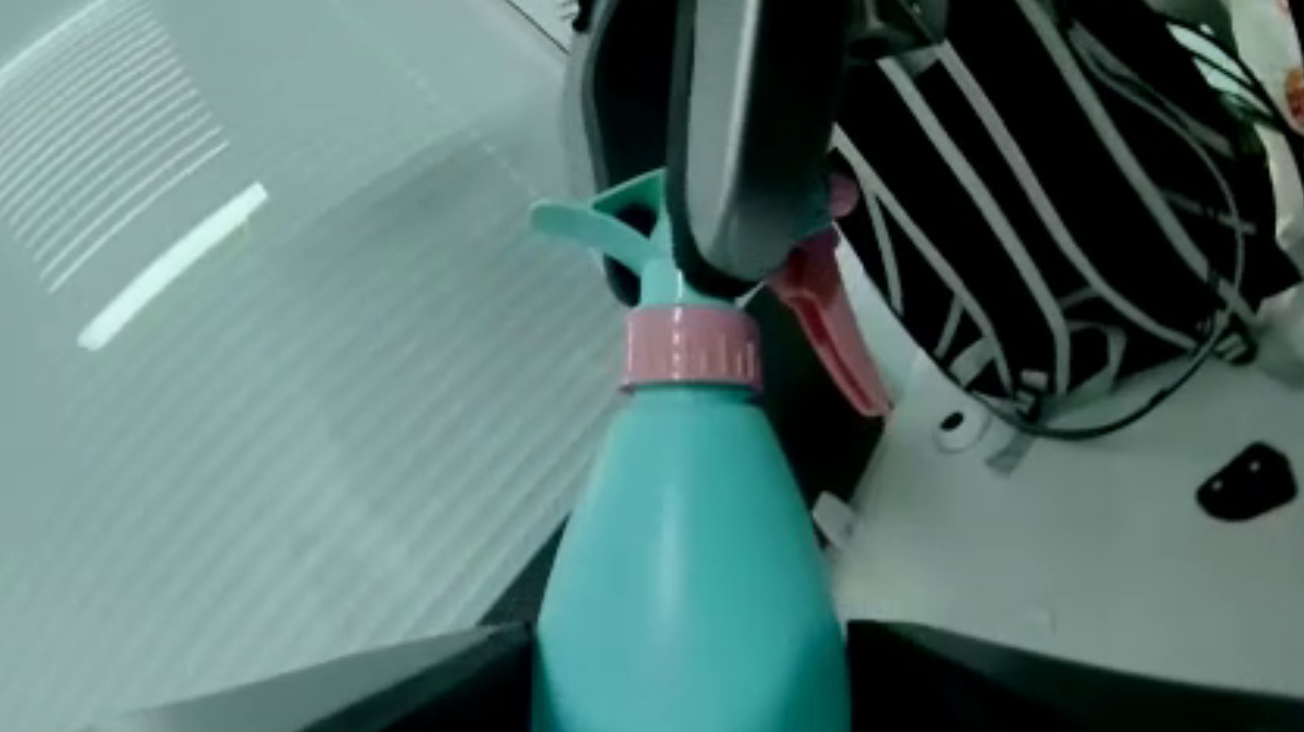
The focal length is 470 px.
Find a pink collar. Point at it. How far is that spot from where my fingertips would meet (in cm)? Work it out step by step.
Where the fingertips would meet: at (720, 613), depth ≈ 11.0 cm
Pink collar: at (695, 351), depth ≈ 8.6 cm
Forward = object depth − fingertip depth = 8.6 − 11.0 = -2.4 cm
Right of the fingertips ≈ -0.7 cm
Down from the fingertips ≈ -6.2 cm
Distance = √(forward² + right² + down²) = √((-2.4)² + (-0.7)² + (-6.2)²) = 6.7 cm
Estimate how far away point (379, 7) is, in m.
0.409
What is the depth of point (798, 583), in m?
0.080
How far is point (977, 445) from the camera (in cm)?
44.8
